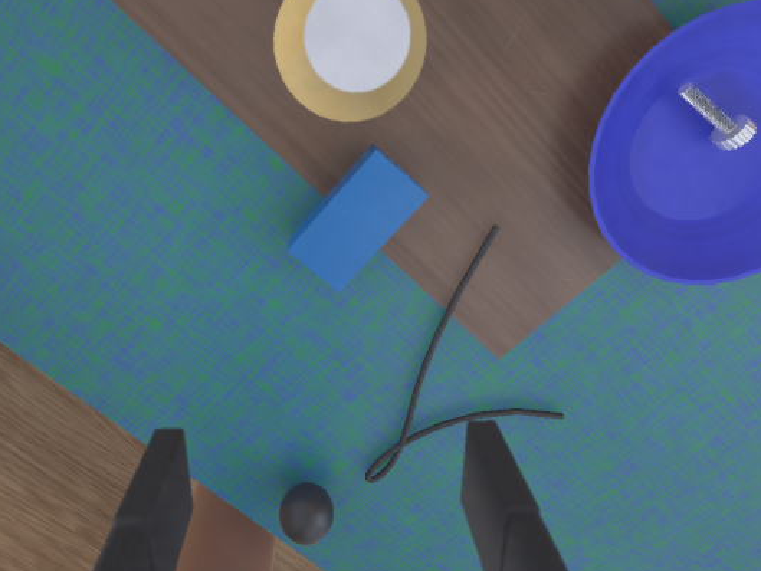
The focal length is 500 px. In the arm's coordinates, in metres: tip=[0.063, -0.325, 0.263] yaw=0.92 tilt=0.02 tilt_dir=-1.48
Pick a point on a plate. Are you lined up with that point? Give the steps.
Plate: at (673, 158)
Where the gripper would land: (326, 237)
Offset right in the picture ≈ 0.205 m
Offset up in the picture ≈ 0.039 m
Picture right, in the arm's axes = (cos(yaw), sin(yaw)) = (cos(0.92), sin(0.92)) = (0.606, 0.796)
Picture up, in the arm's axes = (-sin(yaw), cos(yaw)) = (-0.796, 0.606)
Move = offset right × picture right + offset up × picture up = 0.205 × (0.606, 0.796) + 0.039 × (-0.796, 0.606) = (0.093, 0.187) m
New position = tip + move = (0.063, -0.325) + (0.093, 0.187) = (0.156, -0.138) m
Length of the move = √(0.093² + 0.187²) = 0.209 m
Lined up (within 0.02 m)? 0.209 ≥ 0.02, so no
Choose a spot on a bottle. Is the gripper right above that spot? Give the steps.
Bottle: at (350, 39)
Where the gripper would land: (326, 237)
Offset right in the picture ≈ 0.008 m
Offset up in the picture ≈ 0.100 m
Picture right, in the arm's axes = (cos(yaw), sin(yaw)) = (cos(0.92), sin(0.92)) = (0.606, 0.796)
Picture up, in the arm's axes = (-sin(yaw), cos(yaw)) = (-0.796, 0.606)
Move = offset right × picture right + offset up × picture up = 0.008 × (0.606, 0.796) + 0.100 × (-0.796, 0.606) = (-0.075, 0.067) m
New position = tip + move = (0.063, -0.325) + (-0.075, 0.067) = (-0.012, -0.258) m
Length of the move = √((-0.075)² + 0.067²) = 0.101 m
Lined up (within 0.02 m)? 0.101 ≥ 0.02, so no
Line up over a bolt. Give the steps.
Bolt: at (724, 125)
Where the gripper would land: (326, 237)
Offset right in the picture ≈ 0.219 m
Offset up in the picture ≈ 0.060 m
Picture right, in the arm's axes = (cos(yaw), sin(yaw)) = (cos(0.92), sin(0.92)) = (0.606, 0.796)
Picture up, in the arm's axes = (-sin(yaw), cos(yaw)) = (-0.796, 0.606)
Move = offset right × picture right + offset up × picture up = 0.219 × (0.606, 0.796) + 0.060 × (-0.796, 0.606) = (0.085, 0.211) m
New position = tip + move = (0.063, -0.325) + (0.085, 0.211) = (0.148, -0.114) m
Length of the move = √(0.085² + 0.211²) = 0.227 m
Already lined up (within 0.02 m)? 0.227 ≥ 0.02, so no
